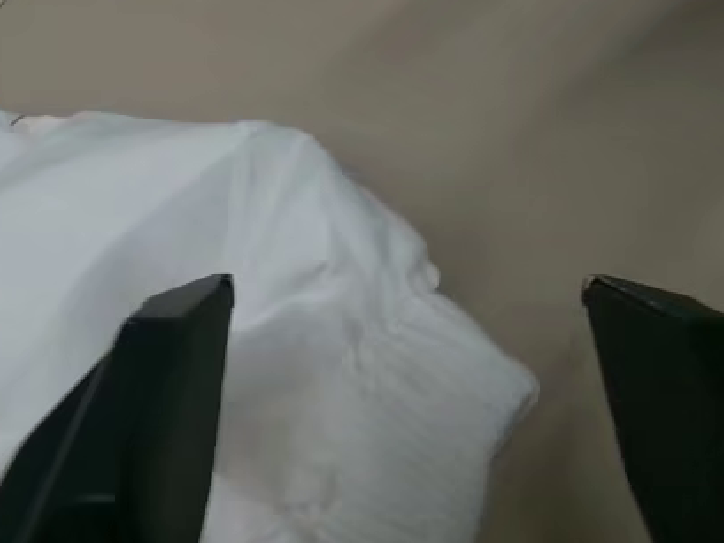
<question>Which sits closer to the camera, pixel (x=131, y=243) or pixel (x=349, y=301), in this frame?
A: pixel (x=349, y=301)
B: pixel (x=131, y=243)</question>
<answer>A</answer>
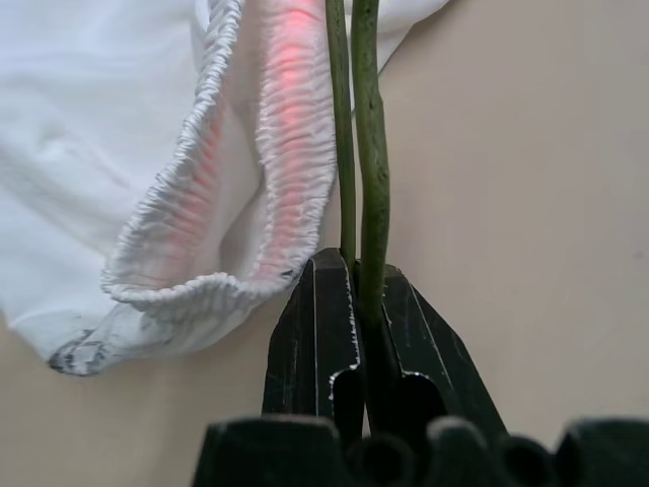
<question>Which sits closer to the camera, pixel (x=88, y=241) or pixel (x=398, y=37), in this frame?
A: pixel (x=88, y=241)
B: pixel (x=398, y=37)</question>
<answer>A</answer>
